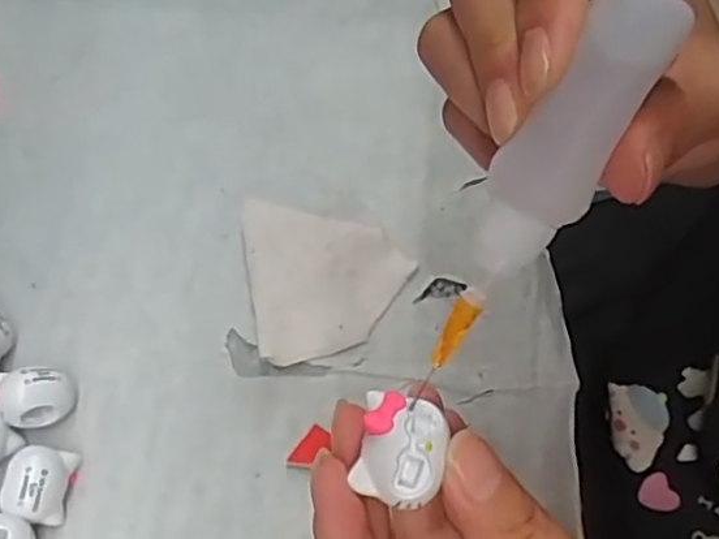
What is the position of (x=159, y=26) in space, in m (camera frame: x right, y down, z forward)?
(-0.096, -0.117, 0.375)

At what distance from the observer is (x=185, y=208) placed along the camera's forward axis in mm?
330

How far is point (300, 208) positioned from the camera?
12.74 inches

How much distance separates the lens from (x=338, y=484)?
176 millimetres

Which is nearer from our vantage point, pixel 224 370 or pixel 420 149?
pixel 224 370

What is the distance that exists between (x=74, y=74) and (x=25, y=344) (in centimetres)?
13.5

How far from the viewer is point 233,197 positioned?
330 millimetres

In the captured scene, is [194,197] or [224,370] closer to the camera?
[224,370]

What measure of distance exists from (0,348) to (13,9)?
0.194 metres

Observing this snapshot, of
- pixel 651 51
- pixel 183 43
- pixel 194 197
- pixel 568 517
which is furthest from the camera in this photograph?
pixel 183 43

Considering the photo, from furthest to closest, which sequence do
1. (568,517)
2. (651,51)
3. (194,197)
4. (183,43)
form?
(183,43)
(194,197)
(568,517)
(651,51)

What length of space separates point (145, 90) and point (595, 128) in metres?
0.260

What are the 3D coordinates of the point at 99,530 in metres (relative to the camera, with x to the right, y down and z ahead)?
(-0.090, 0.091, 0.270)

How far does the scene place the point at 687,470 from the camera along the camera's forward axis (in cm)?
32.6

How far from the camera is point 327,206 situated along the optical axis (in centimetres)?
32.6

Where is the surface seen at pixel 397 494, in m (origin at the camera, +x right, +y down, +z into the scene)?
(0.009, 0.051, 0.175)

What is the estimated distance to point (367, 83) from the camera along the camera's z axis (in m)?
0.361

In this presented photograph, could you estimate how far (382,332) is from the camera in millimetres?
300

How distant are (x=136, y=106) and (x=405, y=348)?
0.170m

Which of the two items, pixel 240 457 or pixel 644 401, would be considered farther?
pixel 644 401

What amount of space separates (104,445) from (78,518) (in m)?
0.026

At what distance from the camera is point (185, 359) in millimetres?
298

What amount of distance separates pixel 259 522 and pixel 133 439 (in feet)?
0.185
